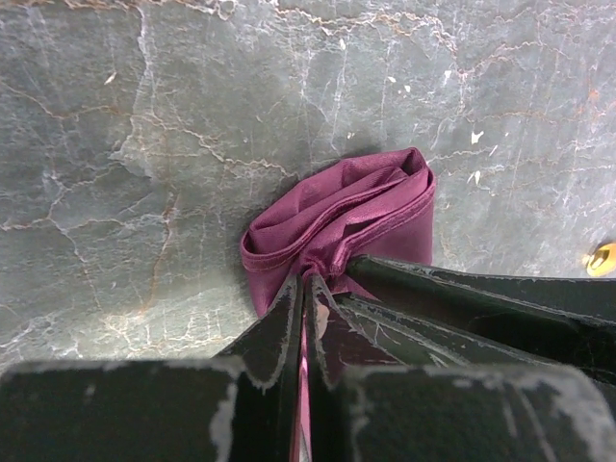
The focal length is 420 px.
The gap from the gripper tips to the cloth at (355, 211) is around 0.034 m.
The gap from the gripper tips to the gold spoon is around 0.436 m.
